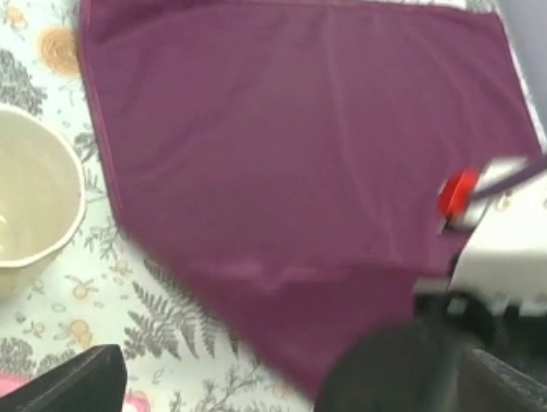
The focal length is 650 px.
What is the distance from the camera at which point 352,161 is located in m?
0.57

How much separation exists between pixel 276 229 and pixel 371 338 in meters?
0.26

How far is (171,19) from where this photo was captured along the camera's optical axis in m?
0.54

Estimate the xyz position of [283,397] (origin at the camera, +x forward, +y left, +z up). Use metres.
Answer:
(0.466, -0.007, -0.141)

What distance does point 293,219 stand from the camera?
526mm

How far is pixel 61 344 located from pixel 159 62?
0.757 feet

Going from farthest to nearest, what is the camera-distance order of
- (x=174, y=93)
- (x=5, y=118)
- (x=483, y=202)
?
(x=174, y=93) > (x=5, y=118) > (x=483, y=202)

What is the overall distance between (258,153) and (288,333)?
147 millimetres

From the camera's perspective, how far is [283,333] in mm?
485

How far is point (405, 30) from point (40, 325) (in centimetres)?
45.8

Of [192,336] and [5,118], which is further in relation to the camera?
[192,336]

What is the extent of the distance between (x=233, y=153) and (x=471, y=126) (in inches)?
11.00

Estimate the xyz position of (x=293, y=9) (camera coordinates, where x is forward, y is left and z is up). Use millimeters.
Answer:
(606, -18, 175)

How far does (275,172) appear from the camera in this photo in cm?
53.3

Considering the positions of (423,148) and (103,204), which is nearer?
(103,204)

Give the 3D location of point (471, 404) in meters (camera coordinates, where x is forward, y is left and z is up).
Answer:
(0.134, -0.043, -0.043)

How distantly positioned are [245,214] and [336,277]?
9.1 centimetres

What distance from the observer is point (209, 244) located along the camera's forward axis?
48.3 centimetres

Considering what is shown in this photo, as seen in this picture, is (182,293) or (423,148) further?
(423,148)

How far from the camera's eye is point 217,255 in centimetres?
48.2

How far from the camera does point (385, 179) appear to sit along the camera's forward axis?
587 mm

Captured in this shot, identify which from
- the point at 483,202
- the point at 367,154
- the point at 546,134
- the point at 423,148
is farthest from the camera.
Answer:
the point at 546,134

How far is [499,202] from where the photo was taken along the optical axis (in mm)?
285
